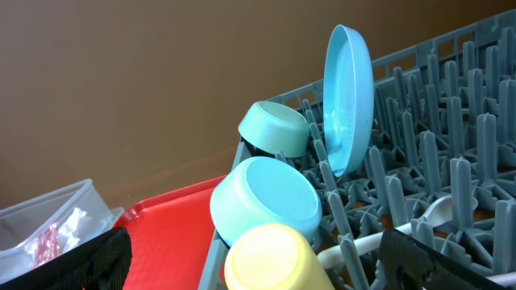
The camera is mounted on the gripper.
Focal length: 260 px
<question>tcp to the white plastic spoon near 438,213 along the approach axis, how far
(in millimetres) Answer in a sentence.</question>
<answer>Along the gripper's pointing direction, the white plastic spoon near 438,213 lies ahead of the fingertips by 124 mm.</answer>
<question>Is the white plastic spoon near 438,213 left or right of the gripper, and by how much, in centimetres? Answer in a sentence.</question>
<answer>Taken left-right from the claw, the white plastic spoon near 438,213 is located 17.1 cm right.</answer>
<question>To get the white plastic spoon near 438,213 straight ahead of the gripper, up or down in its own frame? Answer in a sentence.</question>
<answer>In the gripper frame, the vertical direction toward the white plastic spoon near 438,213 is down.</answer>
